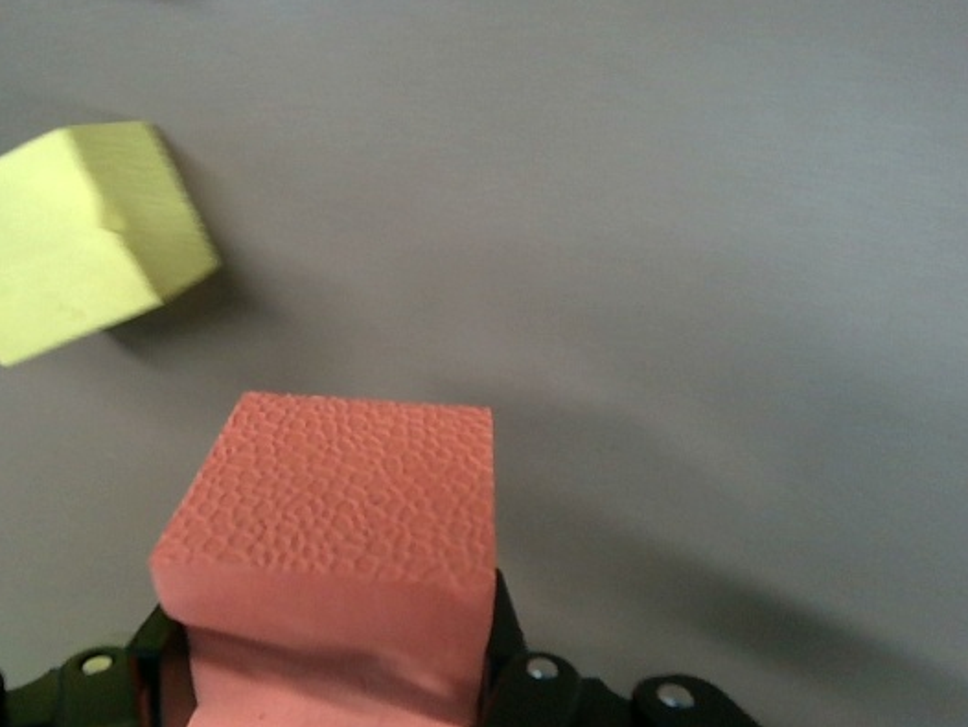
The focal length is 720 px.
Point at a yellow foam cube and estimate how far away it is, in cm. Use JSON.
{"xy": [69, 236], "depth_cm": 22.1}
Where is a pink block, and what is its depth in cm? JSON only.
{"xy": [326, 553], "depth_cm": 12.0}
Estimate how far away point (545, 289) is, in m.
0.269
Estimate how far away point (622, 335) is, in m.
0.271
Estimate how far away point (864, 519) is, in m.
0.284
